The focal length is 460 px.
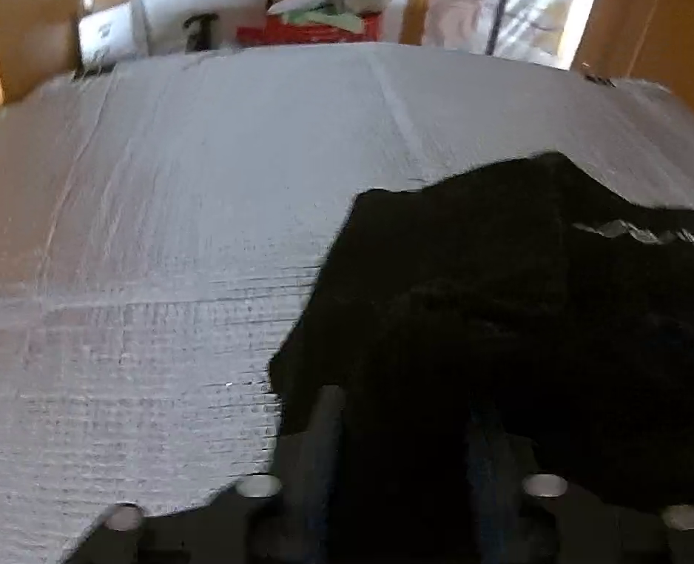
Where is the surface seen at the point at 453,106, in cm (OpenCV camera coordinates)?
(8.5, -14.5, 34.9)

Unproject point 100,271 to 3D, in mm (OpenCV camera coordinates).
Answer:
(-132, -5, 219)

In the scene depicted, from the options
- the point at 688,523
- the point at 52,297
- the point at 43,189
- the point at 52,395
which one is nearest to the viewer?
the point at 688,523

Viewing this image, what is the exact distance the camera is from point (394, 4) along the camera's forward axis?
115.3cm

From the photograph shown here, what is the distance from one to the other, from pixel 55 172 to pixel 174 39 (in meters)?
1.071

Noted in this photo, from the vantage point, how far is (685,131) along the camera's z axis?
0.379 metres

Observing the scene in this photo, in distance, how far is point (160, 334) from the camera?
0.195 metres

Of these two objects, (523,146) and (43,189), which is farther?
(523,146)

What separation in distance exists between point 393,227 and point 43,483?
0.181 m

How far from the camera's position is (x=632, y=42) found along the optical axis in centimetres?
120.9

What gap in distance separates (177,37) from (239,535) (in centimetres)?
136.7

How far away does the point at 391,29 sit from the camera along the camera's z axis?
1.209 meters

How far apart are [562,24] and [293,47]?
1.647 meters

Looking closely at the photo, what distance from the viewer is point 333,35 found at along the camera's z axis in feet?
3.081

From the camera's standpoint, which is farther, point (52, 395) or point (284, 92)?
point (284, 92)

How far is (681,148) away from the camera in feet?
1.138

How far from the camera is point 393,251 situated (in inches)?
6.62

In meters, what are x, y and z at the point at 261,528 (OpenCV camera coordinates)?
(-0.016, 0.043, 0.070)

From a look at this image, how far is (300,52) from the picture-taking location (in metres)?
0.424

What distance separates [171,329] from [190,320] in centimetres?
1.0

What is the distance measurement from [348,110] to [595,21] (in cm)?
170.0

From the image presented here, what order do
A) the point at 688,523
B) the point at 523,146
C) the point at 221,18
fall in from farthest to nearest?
the point at 221,18 > the point at 523,146 > the point at 688,523

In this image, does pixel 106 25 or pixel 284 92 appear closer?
pixel 284 92
